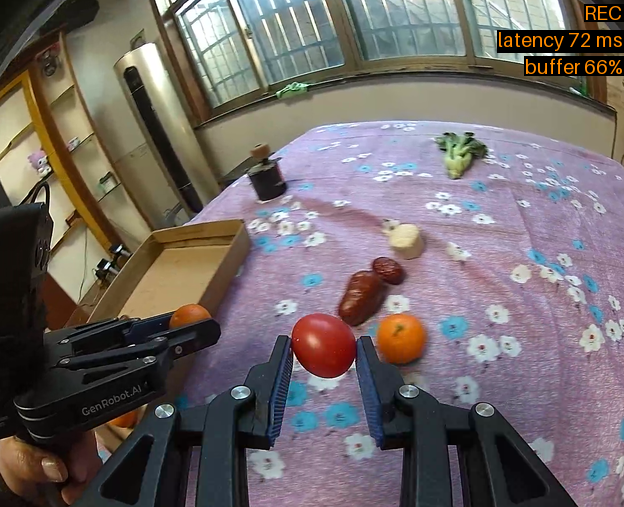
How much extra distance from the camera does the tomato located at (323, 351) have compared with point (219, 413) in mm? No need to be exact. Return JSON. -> {"result_mm": 42}
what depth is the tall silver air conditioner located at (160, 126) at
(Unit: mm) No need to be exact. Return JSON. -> {"result_mm": 1467}
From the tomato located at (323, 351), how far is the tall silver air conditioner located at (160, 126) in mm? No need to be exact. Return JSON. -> {"result_mm": 1998}
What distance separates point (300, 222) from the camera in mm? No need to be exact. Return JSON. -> {"result_mm": 345}
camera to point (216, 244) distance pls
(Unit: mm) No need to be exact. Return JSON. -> {"result_mm": 360}
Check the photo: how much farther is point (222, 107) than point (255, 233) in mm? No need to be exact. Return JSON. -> {"result_mm": 1391}
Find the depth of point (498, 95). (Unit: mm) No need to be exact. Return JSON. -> {"result_mm": 775}
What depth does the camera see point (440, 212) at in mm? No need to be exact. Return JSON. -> {"result_mm": 280}
